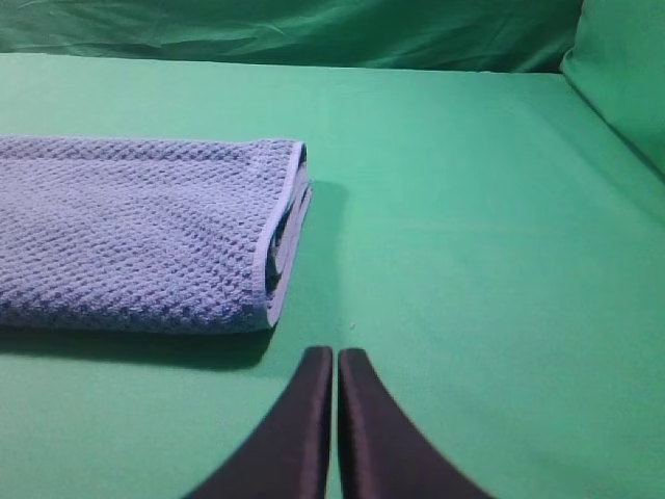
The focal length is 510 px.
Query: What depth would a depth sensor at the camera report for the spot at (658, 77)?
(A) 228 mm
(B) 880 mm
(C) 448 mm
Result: C
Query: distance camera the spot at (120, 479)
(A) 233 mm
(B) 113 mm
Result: A
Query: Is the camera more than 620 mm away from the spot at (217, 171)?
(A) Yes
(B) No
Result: B
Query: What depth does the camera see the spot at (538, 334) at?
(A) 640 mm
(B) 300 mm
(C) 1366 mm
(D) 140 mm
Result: B
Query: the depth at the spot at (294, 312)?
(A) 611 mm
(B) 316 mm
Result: B
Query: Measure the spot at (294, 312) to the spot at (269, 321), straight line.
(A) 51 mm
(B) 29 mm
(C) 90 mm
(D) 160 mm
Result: B
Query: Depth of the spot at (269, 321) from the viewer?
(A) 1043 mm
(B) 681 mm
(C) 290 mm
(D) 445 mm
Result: C
